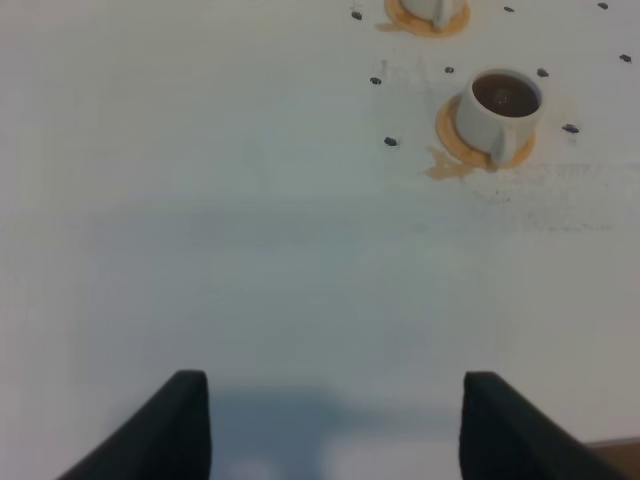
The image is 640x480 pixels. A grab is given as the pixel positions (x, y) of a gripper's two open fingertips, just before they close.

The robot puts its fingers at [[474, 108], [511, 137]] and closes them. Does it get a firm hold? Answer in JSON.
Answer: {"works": false, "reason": "too_narrow"}

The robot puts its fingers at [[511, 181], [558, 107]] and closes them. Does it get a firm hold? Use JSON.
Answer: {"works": false, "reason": "slips"}

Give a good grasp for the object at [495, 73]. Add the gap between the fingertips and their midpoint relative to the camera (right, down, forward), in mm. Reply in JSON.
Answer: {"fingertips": [[443, 102], [545, 140]], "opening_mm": 78, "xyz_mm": [123, -90, 447]}

